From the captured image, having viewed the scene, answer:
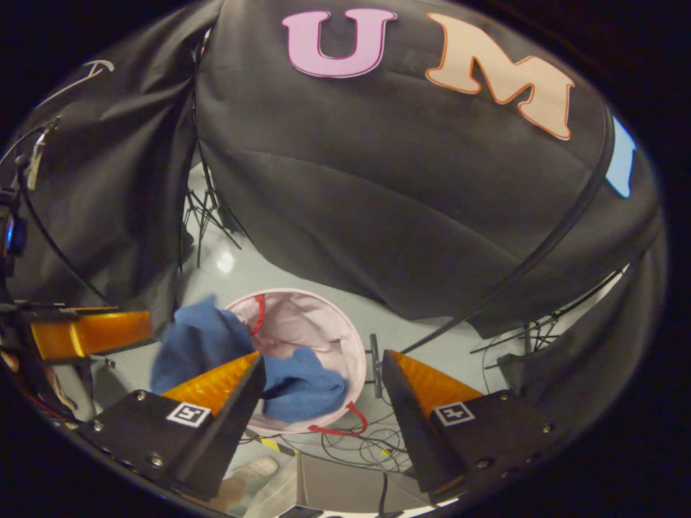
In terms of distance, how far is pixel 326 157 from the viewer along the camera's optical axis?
1.621 ft

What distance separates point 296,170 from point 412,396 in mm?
587

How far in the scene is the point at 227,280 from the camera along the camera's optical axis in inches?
43.46

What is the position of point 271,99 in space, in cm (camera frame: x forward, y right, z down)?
(38.5, -15.9, -42.6)

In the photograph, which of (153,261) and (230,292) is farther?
(230,292)

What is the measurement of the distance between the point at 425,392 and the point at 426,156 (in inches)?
19.25

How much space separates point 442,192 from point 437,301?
1.620 ft

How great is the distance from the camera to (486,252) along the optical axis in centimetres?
54.2

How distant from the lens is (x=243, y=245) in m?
1.194

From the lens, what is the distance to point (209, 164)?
586mm

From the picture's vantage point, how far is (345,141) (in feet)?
1.473

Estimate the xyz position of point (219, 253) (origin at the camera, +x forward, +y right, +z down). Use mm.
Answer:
(1146, -711, -39)

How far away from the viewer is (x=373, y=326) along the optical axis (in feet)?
3.766

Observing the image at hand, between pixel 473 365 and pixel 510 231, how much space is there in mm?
986

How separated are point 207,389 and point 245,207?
741 mm

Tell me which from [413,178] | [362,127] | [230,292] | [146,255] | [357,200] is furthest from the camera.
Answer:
[230,292]

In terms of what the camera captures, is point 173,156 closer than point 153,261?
Yes

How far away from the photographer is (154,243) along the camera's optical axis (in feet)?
2.262

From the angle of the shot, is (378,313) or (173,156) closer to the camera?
(173,156)

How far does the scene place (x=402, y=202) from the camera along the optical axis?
21.03 inches

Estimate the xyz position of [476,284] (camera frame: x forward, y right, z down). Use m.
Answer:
(0.660, 0.434, 0.091)

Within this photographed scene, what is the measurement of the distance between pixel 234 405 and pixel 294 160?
22.85 inches

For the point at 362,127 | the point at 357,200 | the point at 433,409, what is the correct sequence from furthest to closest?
the point at 357,200
the point at 362,127
the point at 433,409
